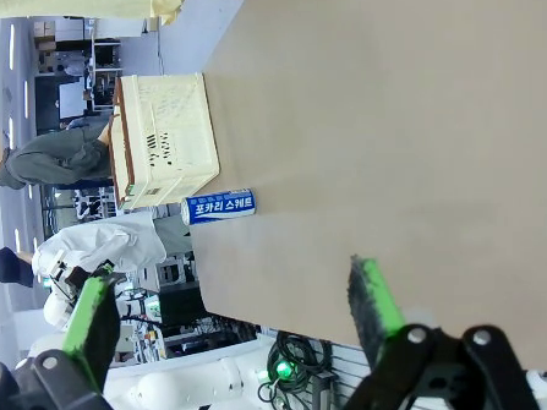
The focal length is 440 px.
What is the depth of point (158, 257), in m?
2.266
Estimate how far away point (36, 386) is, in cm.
9.4
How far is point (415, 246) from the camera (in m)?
0.433
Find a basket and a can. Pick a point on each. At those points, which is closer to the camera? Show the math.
Basket: pixel (167, 138), depth ~ 96.0 cm
Can: pixel (220, 208), depth ~ 80.1 cm
Depths: 80.1 < 96.0
Closer: can
